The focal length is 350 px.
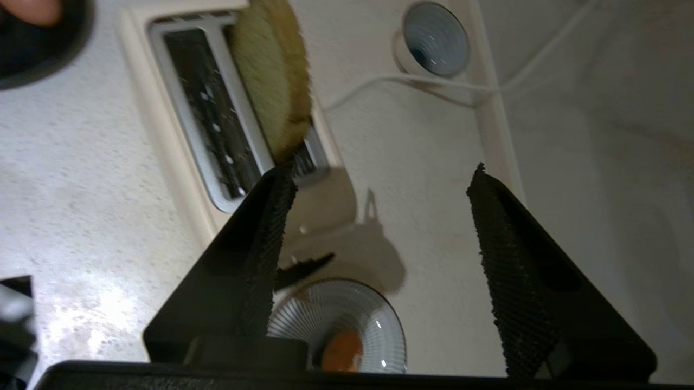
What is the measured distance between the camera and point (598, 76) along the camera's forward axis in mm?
434

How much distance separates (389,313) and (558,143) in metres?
0.335

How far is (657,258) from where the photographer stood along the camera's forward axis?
15.90 inches

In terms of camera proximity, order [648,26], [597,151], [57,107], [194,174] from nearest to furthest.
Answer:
[194,174], [57,107], [648,26], [597,151]

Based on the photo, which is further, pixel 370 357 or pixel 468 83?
pixel 468 83

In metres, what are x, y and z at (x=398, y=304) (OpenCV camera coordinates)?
(0.067, 0.148, 0.468)

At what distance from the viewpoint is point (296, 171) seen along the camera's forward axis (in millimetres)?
271

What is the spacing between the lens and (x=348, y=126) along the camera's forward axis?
0.488m

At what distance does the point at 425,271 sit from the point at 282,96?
0.351 meters

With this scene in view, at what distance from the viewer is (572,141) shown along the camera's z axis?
1.549 ft

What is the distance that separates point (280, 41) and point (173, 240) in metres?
0.261

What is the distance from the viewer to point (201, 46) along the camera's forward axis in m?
0.258

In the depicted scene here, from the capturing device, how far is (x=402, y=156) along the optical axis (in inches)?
20.26

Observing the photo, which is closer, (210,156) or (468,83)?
(210,156)

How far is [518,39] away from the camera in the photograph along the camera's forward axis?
0.523 metres

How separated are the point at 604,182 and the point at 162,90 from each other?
50.4cm

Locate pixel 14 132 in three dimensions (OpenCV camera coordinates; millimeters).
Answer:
(-320, -60, 331)

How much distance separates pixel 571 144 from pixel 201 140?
0.470 metres

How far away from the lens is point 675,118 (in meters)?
0.375

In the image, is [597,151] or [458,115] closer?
[597,151]

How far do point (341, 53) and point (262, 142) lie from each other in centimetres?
29.7

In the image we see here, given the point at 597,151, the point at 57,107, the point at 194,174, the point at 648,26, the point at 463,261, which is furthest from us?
the point at 463,261

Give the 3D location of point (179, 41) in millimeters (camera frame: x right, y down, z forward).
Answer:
(-123, -111, 251)
